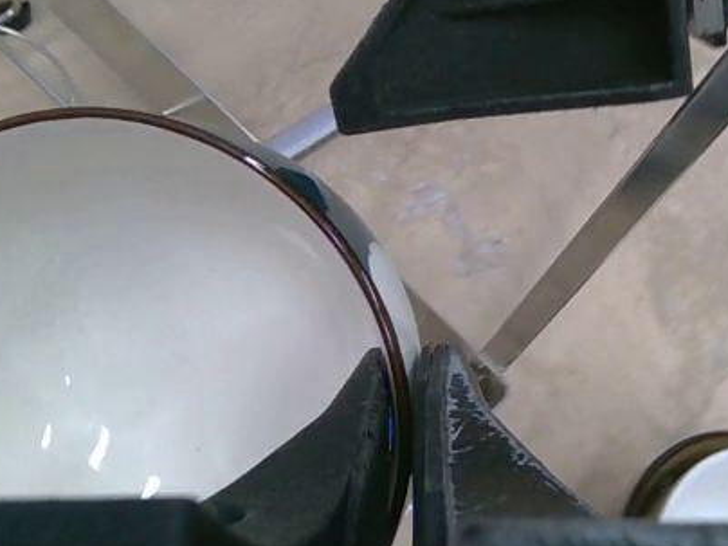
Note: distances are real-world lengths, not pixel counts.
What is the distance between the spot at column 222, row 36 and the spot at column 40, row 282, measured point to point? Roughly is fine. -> around 26 centimetres
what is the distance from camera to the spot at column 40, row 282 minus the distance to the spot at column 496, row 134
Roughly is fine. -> around -25 centimetres
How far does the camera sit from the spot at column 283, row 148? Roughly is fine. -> around 36 centimetres
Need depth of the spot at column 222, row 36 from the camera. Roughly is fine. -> around 39 centimetres
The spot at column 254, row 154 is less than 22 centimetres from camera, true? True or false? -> true
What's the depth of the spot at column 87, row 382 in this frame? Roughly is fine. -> around 16 centimetres
